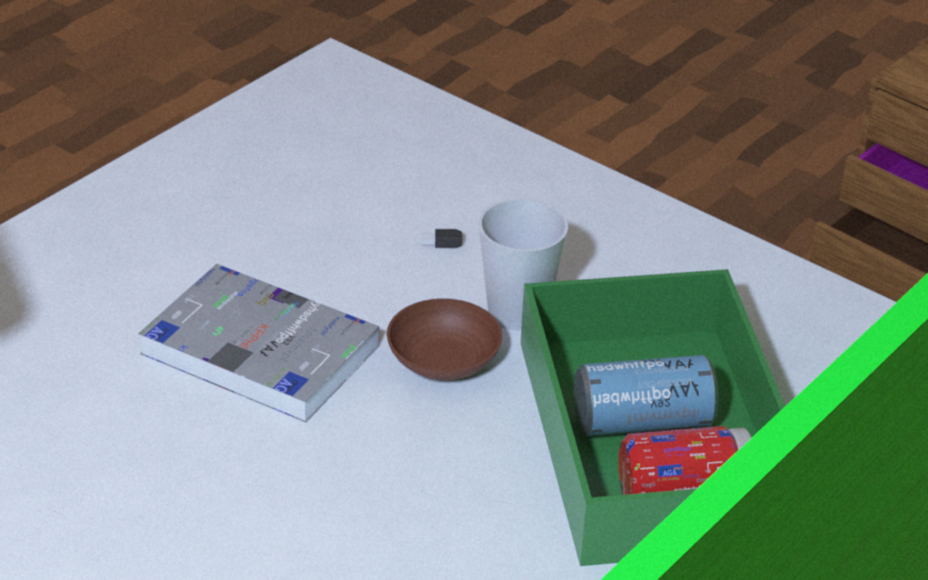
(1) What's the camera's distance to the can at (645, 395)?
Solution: 1.77 m
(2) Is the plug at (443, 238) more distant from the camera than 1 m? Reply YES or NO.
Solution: YES
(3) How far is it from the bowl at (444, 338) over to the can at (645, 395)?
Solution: 0.24 m
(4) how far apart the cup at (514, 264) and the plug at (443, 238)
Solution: 0.17 m
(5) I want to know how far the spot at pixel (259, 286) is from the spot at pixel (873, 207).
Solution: 1.44 m
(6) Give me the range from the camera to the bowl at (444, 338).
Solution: 1.91 m
